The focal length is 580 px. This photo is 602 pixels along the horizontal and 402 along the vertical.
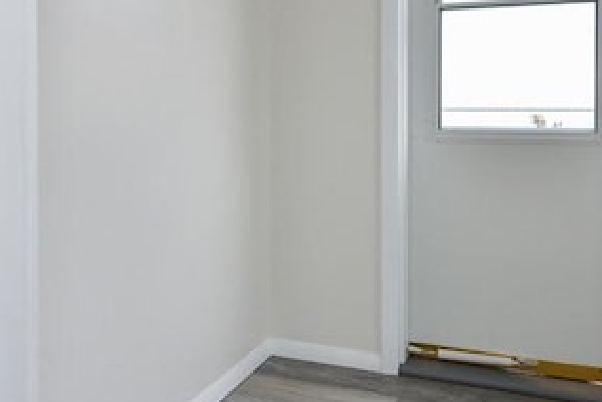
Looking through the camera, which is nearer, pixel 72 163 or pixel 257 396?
pixel 72 163

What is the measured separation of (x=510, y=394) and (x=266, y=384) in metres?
0.90

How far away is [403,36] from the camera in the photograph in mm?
2260

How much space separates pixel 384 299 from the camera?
7.81ft

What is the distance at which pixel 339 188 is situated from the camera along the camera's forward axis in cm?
241

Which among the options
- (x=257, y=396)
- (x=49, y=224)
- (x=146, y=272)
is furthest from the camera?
(x=257, y=396)

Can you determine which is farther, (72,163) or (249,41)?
(249,41)

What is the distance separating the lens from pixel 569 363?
2.35 metres

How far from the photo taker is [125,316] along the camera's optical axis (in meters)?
1.63

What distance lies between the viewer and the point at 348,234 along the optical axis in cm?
242

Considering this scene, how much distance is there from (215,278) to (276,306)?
511mm

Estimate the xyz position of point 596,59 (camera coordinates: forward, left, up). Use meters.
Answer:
(2.17, -1.11, 0.54)

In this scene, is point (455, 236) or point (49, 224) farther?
point (455, 236)

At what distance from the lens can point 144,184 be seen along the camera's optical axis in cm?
167

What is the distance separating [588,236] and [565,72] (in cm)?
63

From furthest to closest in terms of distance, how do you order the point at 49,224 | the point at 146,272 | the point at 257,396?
1. the point at 257,396
2. the point at 146,272
3. the point at 49,224

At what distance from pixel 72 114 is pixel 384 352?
158cm

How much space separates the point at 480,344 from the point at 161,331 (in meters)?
1.32

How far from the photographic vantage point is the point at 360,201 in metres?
2.39

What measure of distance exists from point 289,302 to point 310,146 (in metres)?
0.67

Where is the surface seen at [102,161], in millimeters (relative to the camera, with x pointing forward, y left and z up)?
(1482, 515, 109)

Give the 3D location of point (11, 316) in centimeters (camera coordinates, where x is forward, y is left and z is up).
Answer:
(74, 36, -14)
